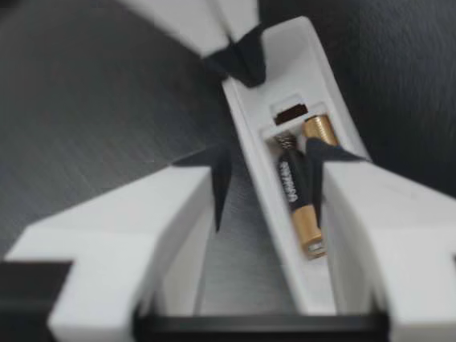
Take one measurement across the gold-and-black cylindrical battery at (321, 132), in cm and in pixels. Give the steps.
Real span: about 1.1 cm
Edges: (308, 138), (332, 128)
Apparent span = sqrt((332 - 308)^2 + (138 - 128)^2) = 26 px
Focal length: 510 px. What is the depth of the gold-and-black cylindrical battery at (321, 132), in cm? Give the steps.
Depth = focal length * real span / apparent span = 510 * 1.1 / 26 = 21.6 cm
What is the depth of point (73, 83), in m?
0.30
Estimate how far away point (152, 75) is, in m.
0.29
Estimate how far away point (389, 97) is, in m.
0.24
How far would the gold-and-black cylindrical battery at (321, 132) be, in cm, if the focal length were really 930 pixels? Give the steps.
Depth = focal length * real span / apparent span = 930 * 1.1 / 26 = 39.3 cm
